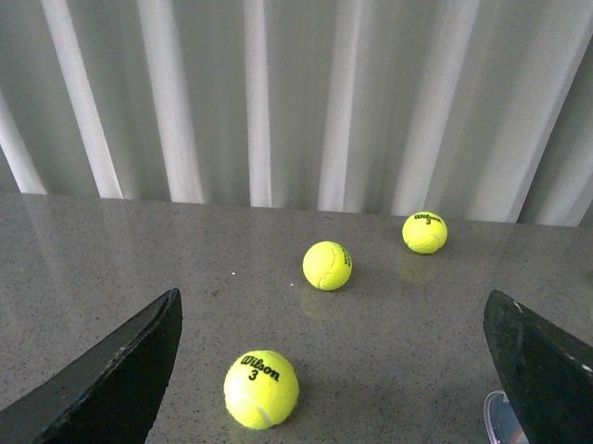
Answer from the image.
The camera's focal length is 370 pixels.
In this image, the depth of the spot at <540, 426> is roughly 8.0 centimeters.
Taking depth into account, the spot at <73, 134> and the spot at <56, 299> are 34.9 centimeters apart.
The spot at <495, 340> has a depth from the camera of 9.4 centimeters.
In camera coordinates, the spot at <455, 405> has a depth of 37.1 centimeters.
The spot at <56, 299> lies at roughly 47.0 centimeters from the camera.
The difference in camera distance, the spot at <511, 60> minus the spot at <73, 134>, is -10.7 centimeters.
